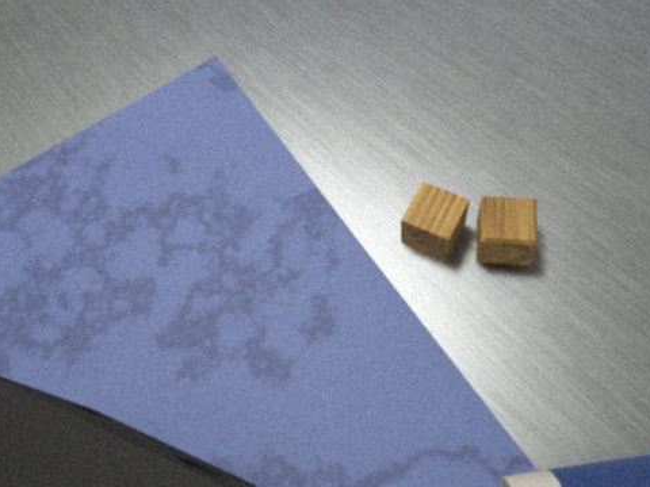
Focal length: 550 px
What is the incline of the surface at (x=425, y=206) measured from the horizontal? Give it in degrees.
~0 deg

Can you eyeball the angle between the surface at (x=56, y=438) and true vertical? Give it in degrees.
~90 deg

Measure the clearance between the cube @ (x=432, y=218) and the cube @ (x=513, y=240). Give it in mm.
~5 millimetres

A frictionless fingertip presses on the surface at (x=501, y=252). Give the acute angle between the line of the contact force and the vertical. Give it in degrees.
~90 deg

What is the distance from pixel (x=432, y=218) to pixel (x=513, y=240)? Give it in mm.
~35 millimetres

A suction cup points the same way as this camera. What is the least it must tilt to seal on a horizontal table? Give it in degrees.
~28 deg

